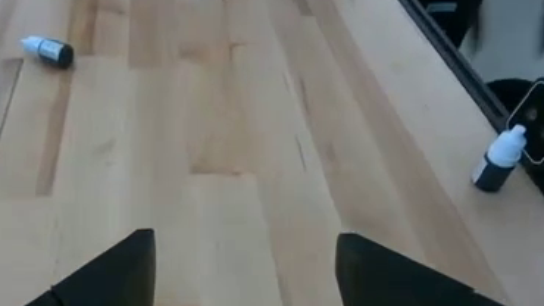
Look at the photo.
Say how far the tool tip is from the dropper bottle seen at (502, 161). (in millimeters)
252
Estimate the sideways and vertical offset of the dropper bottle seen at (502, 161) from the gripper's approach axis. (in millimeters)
173 right, 40 down
